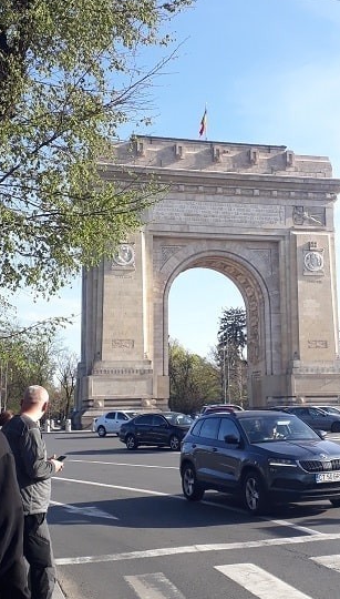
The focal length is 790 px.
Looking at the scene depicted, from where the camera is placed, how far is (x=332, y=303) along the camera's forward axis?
164 ft

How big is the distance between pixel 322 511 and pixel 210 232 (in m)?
37.4

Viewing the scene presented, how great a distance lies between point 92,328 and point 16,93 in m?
39.7

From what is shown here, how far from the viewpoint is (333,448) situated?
1202 cm

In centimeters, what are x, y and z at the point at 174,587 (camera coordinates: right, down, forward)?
(5, 279, 776)

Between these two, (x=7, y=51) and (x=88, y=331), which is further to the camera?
(x=88, y=331)

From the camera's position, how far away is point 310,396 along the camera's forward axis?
157ft

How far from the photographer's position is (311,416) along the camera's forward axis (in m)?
37.6

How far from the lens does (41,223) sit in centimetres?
762

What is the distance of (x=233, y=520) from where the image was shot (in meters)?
11.7

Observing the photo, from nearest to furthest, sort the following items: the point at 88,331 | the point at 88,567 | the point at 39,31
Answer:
the point at 39,31 → the point at 88,567 → the point at 88,331

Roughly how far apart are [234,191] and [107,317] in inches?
448

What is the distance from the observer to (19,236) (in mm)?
7491

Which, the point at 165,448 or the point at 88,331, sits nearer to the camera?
the point at 165,448

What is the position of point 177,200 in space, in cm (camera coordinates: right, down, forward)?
(48, -609, 4853)

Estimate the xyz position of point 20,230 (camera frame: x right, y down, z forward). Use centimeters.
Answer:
(-139, -65, 744)

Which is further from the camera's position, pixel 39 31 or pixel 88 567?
pixel 88 567

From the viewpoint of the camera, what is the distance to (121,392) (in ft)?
149

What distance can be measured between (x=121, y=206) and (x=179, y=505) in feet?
23.7

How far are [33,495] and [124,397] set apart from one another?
3985cm

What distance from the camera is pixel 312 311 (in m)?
49.3

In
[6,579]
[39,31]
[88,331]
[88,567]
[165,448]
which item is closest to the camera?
[6,579]

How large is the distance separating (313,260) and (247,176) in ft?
22.1
